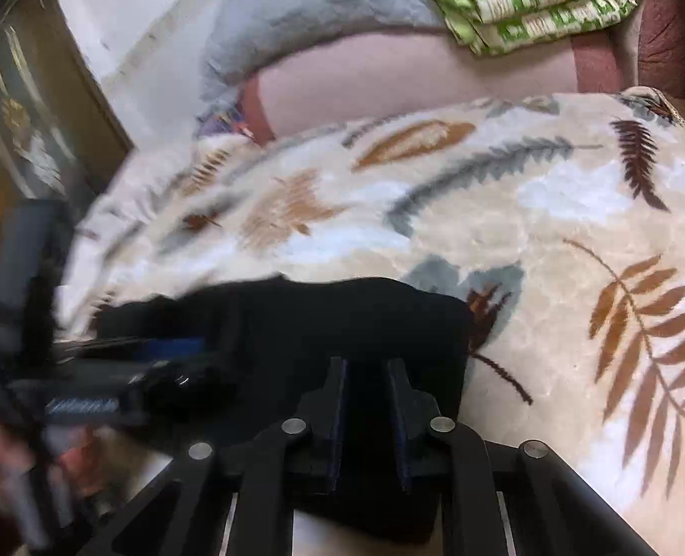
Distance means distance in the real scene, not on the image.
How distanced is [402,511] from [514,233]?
193 millimetres

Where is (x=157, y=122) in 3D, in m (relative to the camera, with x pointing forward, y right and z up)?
(1.089, -0.851, 0.708)

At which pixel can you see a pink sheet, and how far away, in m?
[408,78], 0.455 m

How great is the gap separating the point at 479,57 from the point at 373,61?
0.190 metres

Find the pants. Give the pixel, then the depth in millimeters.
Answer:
(267,314), 199 millimeters

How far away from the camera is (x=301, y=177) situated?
1.307 feet

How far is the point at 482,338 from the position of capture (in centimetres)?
16.1

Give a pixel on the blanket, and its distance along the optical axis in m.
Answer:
[558,223], 0.183 m

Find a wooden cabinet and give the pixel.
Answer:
(22,108)

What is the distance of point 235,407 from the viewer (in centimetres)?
16.8

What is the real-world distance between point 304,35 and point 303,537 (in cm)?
71.0

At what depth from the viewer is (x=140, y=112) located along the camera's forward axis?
106.9cm

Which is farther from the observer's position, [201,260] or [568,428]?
[201,260]

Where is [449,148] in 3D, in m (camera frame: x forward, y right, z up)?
(0.317, 0.120, 0.150)

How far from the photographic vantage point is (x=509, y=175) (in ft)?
0.793

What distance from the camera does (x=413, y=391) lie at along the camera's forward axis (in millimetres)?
95

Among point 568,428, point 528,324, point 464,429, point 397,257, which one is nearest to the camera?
point 464,429

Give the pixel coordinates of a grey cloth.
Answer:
(307, 13)

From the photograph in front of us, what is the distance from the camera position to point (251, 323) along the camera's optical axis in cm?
20.0

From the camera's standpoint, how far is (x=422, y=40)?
1.312 ft

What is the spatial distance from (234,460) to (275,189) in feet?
1.247
